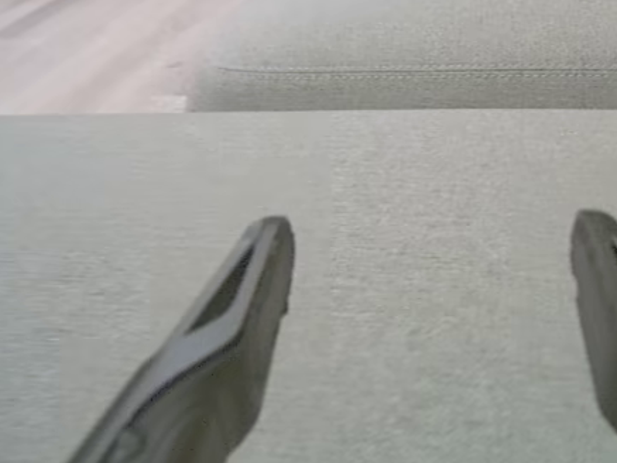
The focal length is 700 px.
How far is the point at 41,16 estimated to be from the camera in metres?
1.885

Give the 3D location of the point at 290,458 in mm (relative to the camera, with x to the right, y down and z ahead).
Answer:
(-4, 64, 204)

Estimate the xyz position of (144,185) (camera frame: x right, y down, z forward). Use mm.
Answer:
(-76, -22, 344)

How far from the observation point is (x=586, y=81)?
491 mm

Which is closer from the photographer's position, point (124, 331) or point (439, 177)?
point (124, 331)

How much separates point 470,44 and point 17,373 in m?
0.405

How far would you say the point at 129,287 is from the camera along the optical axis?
276 millimetres

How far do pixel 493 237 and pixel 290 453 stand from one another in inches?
4.57

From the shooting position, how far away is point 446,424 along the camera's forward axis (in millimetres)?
203

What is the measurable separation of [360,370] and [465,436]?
4.0 centimetres

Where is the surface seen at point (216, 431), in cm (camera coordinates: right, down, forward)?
(-1.0, 2.2, 8.1)

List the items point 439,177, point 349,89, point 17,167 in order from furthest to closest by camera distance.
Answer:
1. point 349,89
2. point 17,167
3. point 439,177

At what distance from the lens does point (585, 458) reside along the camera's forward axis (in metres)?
0.187

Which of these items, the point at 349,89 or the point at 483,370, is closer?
the point at 483,370

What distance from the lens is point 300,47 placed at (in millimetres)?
574

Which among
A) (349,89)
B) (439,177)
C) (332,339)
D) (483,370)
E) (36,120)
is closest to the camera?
(483,370)

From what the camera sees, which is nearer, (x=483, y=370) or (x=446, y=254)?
(x=483, y=370)

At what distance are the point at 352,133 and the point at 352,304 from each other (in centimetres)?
14.7

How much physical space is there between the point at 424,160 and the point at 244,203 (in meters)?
0.087

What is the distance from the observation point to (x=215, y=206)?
12.50 inches

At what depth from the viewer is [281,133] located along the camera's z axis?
1.267 feet

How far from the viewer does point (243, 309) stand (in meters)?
0.088

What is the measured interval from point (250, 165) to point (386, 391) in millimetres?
164
